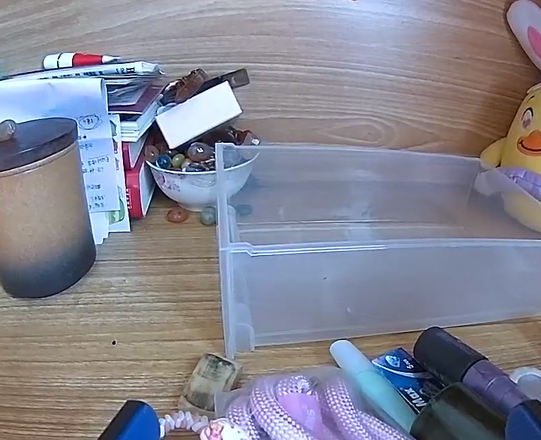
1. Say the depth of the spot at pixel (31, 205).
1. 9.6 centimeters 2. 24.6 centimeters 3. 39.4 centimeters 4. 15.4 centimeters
2
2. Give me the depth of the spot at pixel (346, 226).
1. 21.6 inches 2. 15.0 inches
2
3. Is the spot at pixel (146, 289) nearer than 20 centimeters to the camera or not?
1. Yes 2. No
2
